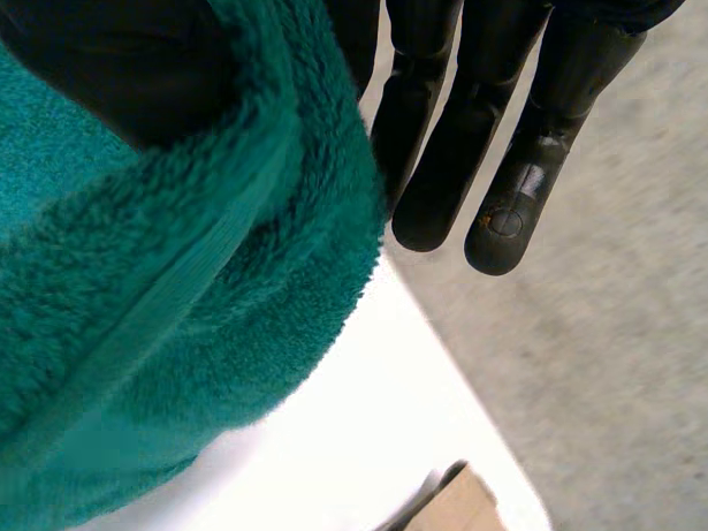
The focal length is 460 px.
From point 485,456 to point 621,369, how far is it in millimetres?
219

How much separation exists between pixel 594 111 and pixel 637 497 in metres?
0.53

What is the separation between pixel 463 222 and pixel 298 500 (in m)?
0.46

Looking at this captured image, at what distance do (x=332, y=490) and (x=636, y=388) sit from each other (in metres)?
0.45

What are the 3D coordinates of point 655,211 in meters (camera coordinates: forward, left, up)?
(0.566, -0.381, 0.068)

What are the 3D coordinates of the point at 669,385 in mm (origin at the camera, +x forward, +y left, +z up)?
(583, -409, -155)

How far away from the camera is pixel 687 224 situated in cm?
55.1

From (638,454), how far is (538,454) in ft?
0.43

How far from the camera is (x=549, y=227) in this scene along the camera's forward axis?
630 mm

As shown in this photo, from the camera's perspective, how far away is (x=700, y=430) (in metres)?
0.57

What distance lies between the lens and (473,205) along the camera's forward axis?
2.225 feet

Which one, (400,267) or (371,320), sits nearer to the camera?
(371,320)

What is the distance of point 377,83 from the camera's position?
72.6cm

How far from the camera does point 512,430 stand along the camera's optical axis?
2.267 feet

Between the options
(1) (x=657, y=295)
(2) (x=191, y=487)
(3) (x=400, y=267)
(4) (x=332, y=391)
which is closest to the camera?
(2) (x=191, y=487)

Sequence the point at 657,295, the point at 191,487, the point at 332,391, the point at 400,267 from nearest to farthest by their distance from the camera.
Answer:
1. the point at 191,487
2. the point at 332,391
3. the point at 657,295
4. the point at 400,267

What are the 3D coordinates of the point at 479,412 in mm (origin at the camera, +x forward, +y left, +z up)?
(690, -191, -224)

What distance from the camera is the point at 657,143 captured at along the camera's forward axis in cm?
55.6

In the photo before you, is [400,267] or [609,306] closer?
[609,306]

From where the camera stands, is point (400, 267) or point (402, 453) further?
point (400, 267)

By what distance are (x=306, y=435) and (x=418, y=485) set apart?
157mm

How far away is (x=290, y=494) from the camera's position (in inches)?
14.28

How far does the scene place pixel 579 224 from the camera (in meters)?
0.61
